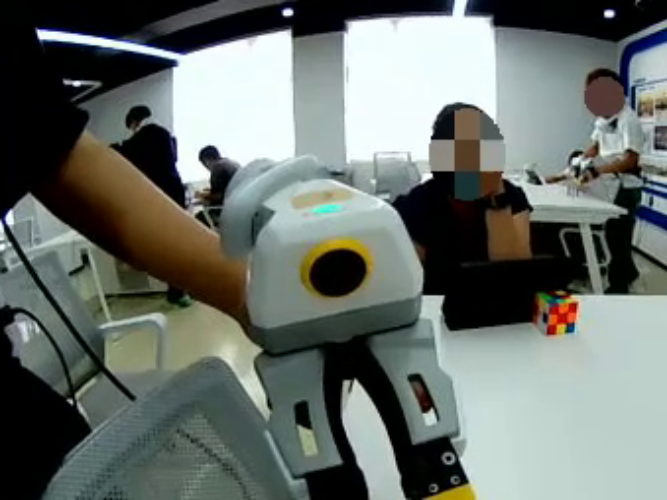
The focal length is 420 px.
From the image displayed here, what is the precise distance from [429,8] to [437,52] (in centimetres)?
56.7

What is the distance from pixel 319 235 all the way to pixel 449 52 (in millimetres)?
4791

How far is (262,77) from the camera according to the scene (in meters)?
4.801

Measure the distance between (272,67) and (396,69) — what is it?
1.495 meters

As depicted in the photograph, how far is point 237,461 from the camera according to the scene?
312mm

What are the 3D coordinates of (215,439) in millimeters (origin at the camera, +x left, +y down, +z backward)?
(102, 148, -305)

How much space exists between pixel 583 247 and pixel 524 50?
312.5 cm

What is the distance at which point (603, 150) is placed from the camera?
7.512ft

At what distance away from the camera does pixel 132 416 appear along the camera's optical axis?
0.261 m

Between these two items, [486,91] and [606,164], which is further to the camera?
[486,91]

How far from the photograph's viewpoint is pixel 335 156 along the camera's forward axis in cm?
480.5

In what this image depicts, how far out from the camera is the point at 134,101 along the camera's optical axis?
5320mm

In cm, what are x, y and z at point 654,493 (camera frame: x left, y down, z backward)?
(-29.0, 21.9, -24.8)

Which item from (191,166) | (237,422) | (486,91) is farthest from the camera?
(191,166)

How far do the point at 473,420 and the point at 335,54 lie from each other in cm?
482.3

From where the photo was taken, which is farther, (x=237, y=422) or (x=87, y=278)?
(x=87, y=278)

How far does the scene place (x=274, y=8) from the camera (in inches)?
174.53

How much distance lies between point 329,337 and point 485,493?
258mm

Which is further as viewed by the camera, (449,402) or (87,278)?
(87,278)

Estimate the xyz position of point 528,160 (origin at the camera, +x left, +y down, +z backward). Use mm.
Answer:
(-2105, -1068, -4212)

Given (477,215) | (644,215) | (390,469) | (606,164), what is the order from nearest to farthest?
(390,469) → (477,215) → (606,164) → (644,215)

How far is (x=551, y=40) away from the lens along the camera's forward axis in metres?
3.849

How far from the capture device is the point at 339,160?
4.805 metres
